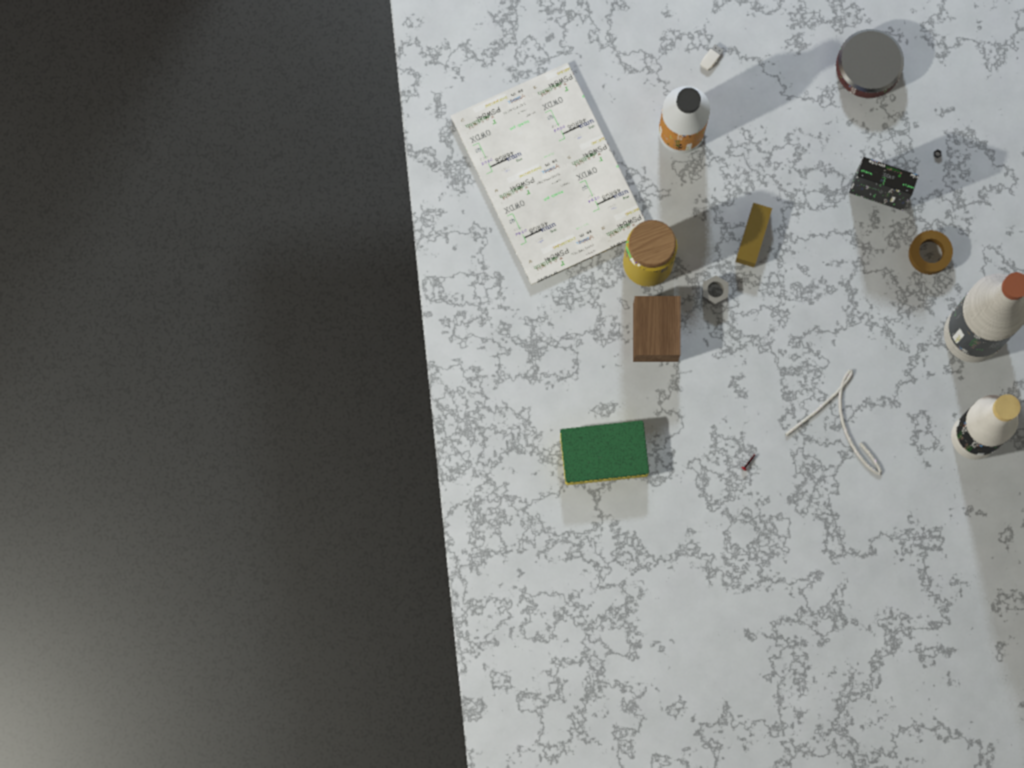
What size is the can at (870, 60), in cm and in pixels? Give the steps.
True span ≈ 8.9 cm
Edge pixels: (870, 29), (870, 97)
Span in pixels = 97 - 29 = 68 px
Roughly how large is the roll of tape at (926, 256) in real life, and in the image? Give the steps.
True span ≈ 5.8 cm
Edge pixels: (915, 268), (946, 236)
Span in pixels = √((946 - 915)² + (268 - 236)²) = 45 px
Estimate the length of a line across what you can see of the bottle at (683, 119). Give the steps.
True span ≈ 5.9 cm
Edge pixels: (661, 114), (706, 125)
Span in pixels = √((706 - 661)² + (125 - 114)²) = 46 px
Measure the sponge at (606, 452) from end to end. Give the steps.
True span ≈ 10.7 cm
Edge pixels: (562, 457), (646, 448)
Span in pixels = √((646 - 562)² + (457 - 448)²) = 84 px
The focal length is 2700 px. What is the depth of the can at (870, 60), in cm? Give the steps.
Depth = focal length × true span / span in pixels = 2700 × 8.9 / 68 = 353.4 cm
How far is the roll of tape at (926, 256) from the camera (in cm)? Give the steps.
Depth = focal length × true span / span in pixels = 2700 × 5.8 / 45 = 348.0 cm
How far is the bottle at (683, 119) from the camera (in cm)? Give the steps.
Depth = focal length × true span / span in pixels = 2700 × 5.9 / 46 = 346.3 cm
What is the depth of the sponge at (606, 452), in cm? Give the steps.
Depth = focal length × true span / span in pixels = 2700 × 10.7 / 84 = 343.9 cm
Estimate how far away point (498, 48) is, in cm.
350.8
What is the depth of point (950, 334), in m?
3.397
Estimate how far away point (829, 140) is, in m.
3.486
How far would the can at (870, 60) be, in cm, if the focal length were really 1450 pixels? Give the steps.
Depth = focal length × true span / span in pixels = 1450 × 8.9 / 68 = 189.8 cm
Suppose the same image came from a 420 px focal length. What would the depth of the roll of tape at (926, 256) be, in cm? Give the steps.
Depth = focal length × true span / span in pixels = 420 × 5.8 / 45 = 54.1 cm
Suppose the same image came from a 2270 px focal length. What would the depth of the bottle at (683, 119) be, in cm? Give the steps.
Depth = focal length × true span / span in pixels = 2270 × 5.9 / 46 = 291.2 cm
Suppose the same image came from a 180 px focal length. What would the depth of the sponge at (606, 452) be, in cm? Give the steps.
Depth = focal length × true span / span in pixels = 180 × 10.7 / 84 = 22.9 cm
